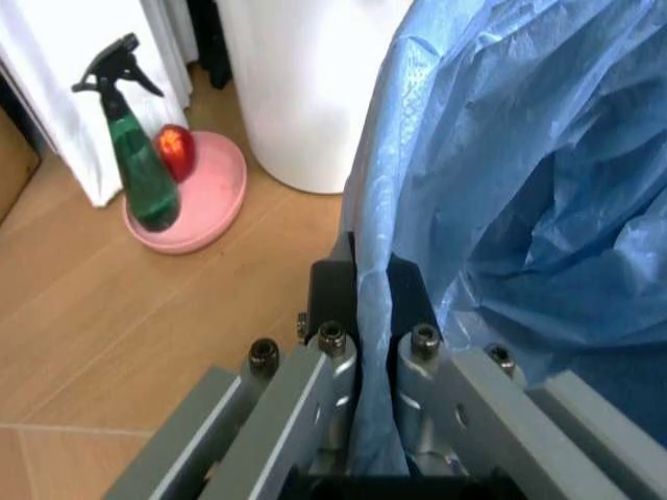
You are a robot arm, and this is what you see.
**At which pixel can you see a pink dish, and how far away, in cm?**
column 199, row 199, 63.3 cm

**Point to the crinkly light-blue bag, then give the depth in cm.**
column 500, row 188, 19.8 cm

